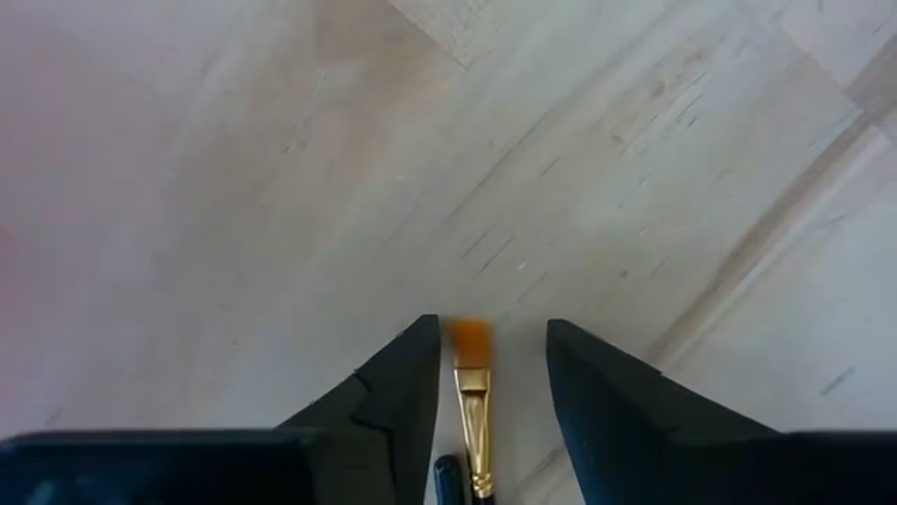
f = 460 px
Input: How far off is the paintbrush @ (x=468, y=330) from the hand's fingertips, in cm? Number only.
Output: 0.7
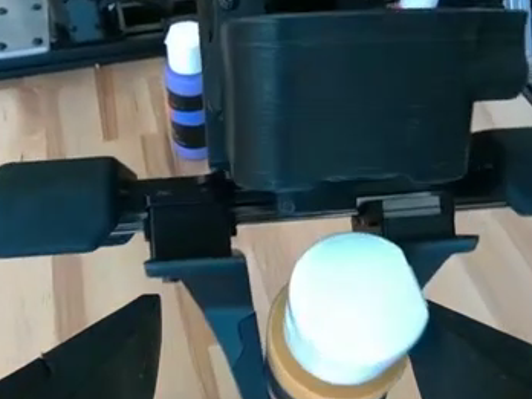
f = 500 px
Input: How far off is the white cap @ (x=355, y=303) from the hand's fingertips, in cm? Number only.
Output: 2.0
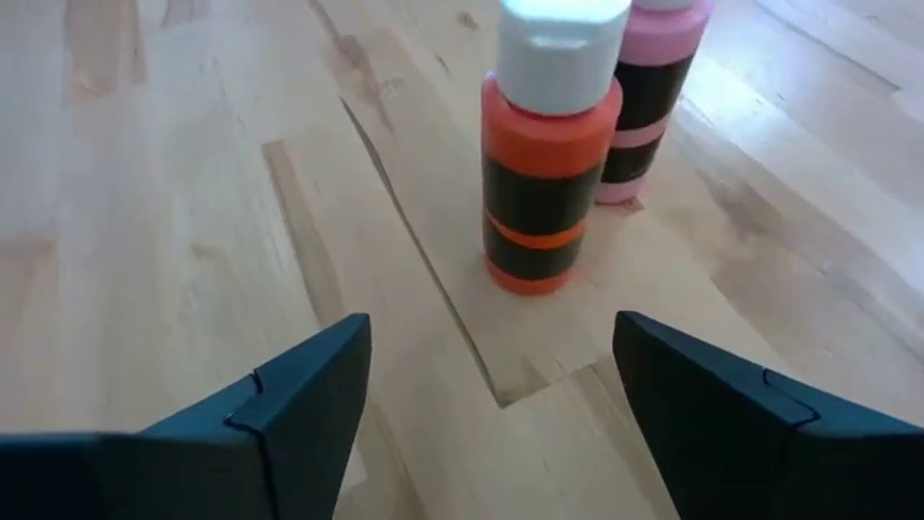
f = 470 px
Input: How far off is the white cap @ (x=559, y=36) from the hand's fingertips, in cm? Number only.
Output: 6.4
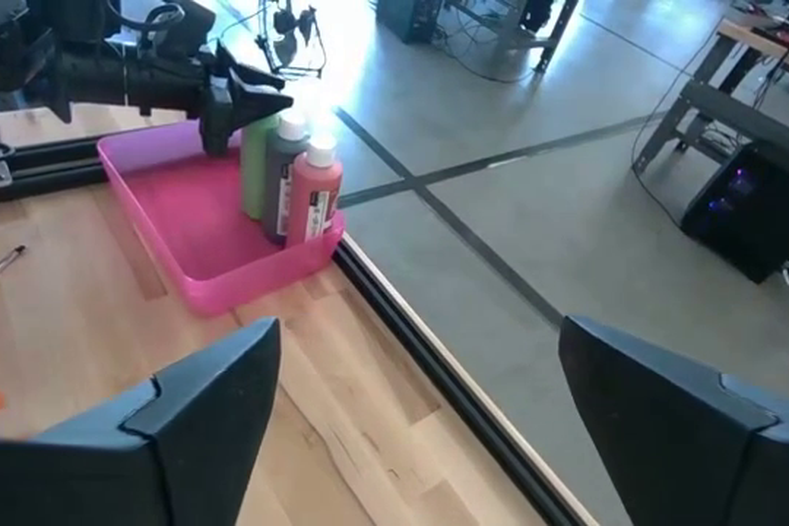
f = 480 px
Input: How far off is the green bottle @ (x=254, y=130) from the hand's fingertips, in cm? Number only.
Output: 44.5
